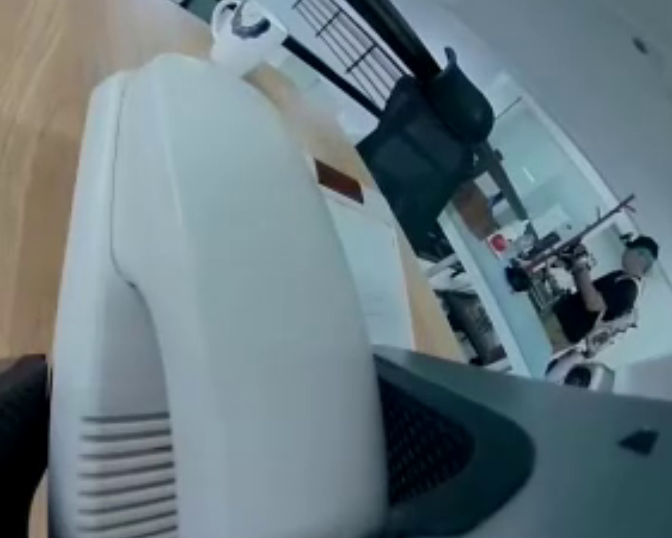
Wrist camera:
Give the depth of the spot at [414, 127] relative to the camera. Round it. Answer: Approx. 100 cm.
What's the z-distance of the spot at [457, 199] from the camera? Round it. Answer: Approx. 147 cm.
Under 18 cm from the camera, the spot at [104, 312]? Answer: Yes.
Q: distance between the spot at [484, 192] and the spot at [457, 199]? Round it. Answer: Approx. 12 cm.
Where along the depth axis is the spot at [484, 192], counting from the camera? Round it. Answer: Approx. 149 cm.
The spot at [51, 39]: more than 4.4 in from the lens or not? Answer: Yes.
